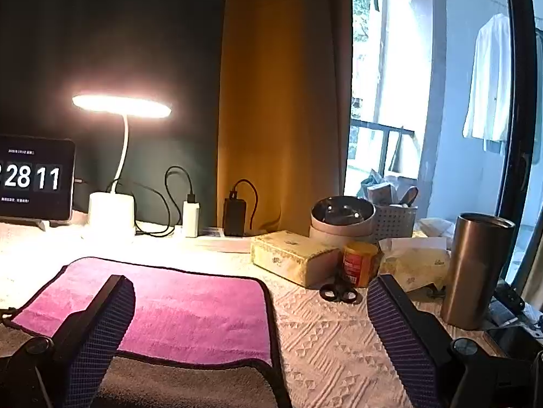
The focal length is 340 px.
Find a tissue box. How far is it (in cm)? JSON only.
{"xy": [304, 261], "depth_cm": 48.5}
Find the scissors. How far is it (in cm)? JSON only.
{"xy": [341, 291], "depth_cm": 48.0}
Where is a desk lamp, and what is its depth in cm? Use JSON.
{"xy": [111, 212], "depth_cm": 59.9}
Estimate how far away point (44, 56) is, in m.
0.593
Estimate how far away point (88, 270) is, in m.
0.438
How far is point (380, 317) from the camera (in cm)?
10.3
